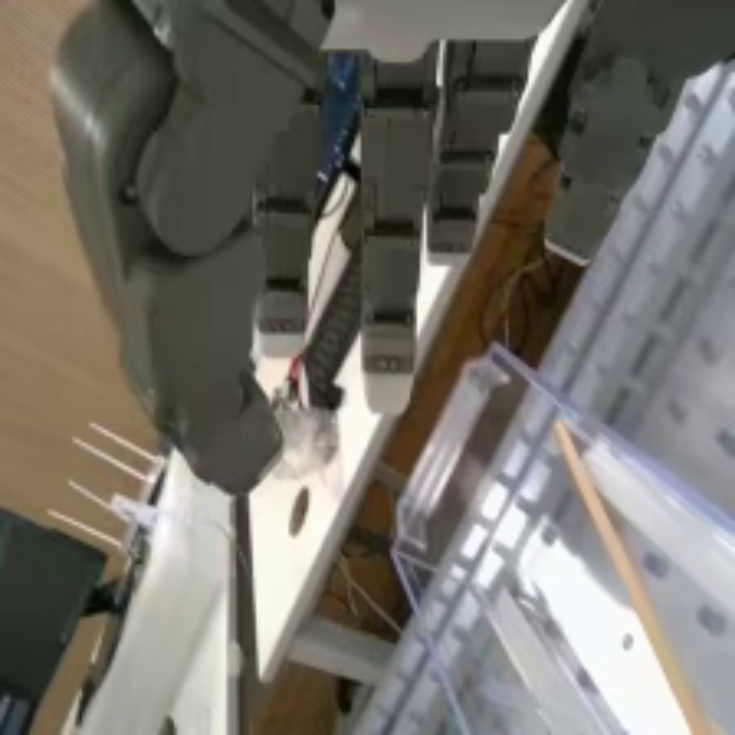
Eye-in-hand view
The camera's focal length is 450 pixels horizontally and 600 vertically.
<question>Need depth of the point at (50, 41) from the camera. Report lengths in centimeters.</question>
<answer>197.5cm</answer>
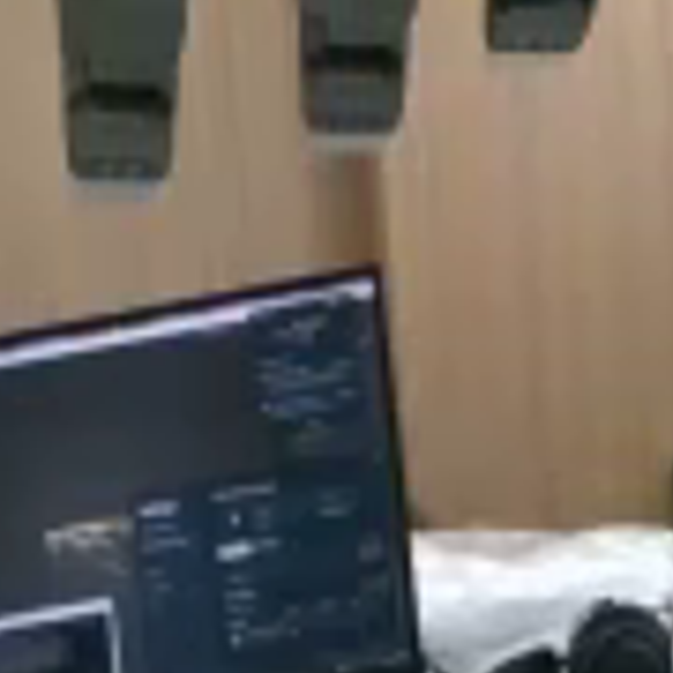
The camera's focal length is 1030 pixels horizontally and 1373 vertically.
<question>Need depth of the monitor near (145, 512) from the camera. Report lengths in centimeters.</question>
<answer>101.3cm</answer>
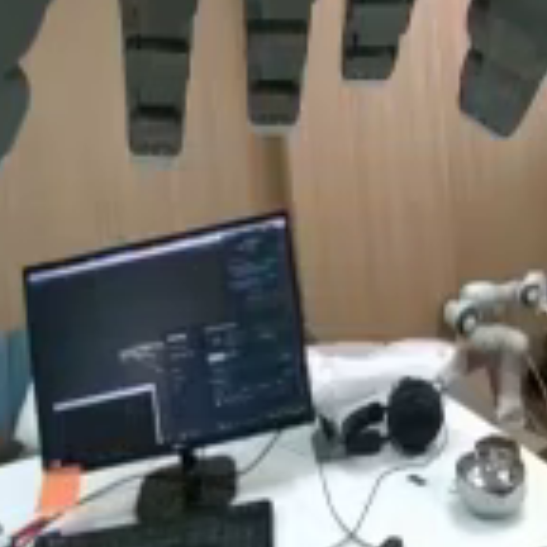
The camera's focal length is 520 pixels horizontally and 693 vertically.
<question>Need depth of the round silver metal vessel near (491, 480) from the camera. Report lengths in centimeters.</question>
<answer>85.6cm</answer>
